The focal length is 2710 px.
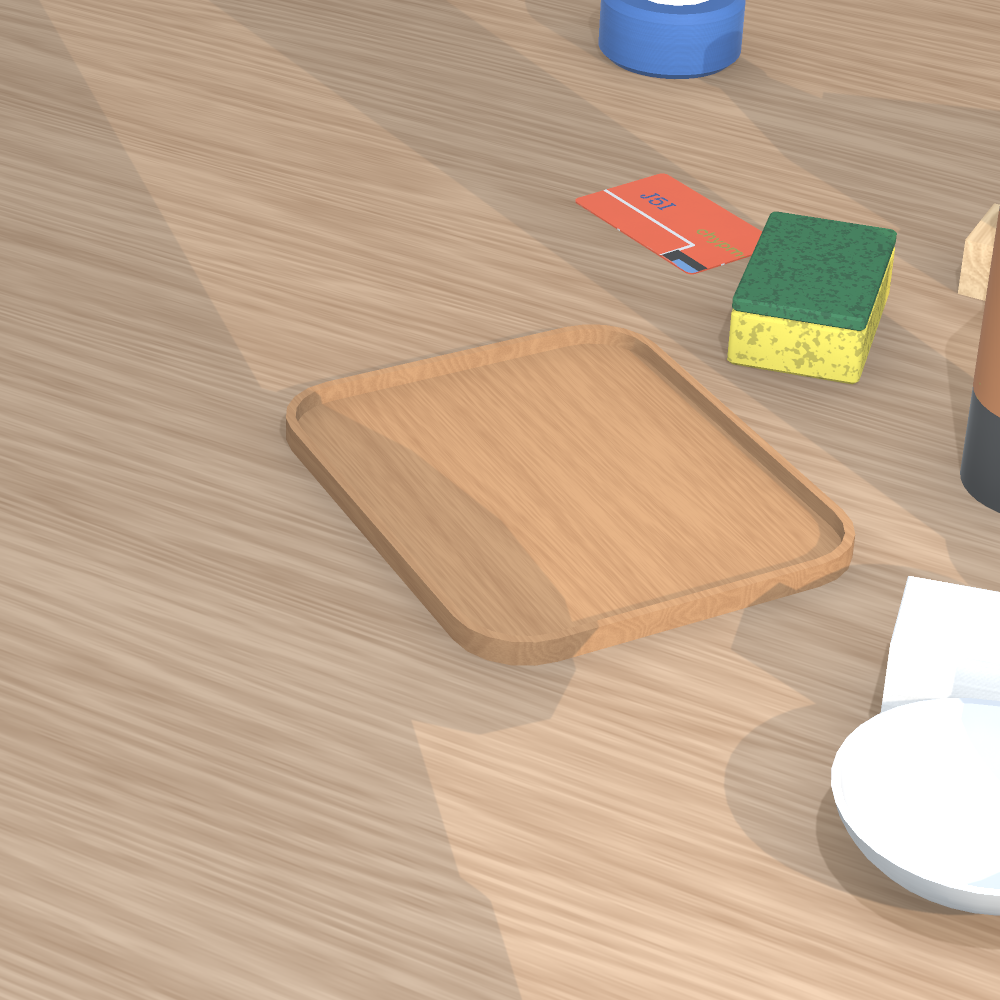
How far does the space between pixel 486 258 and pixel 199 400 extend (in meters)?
0.173

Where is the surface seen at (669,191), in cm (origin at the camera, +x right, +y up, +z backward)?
(7.9, 14.3, -126.1)

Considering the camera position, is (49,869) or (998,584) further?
(998,584)

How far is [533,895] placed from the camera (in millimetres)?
845

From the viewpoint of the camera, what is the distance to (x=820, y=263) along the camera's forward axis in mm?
1139

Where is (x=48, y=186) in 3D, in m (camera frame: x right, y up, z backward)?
(-0.207, 0.144, -1.245)

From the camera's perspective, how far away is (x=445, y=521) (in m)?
1.016

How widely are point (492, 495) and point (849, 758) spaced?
0.216 m

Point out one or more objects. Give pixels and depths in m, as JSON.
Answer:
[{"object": "card", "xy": [674, 222], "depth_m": 1.235}]

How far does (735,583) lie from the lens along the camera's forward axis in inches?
38.40

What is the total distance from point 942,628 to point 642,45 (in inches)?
21.20

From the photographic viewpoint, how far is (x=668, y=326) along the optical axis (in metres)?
1.154

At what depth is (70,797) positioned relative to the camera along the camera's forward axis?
877mm

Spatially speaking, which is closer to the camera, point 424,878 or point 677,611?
point 424,878

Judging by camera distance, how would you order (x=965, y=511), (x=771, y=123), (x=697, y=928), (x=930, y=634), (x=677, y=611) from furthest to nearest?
1. (x=771, y=123)
2. (x=965, y=511)
3. (x=677, y=611)
4. (x=930, y=634)
5. (x=697, y=928)

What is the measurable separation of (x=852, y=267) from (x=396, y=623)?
0.290m

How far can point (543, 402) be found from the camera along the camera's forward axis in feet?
3.581

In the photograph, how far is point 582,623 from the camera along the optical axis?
96.3cm
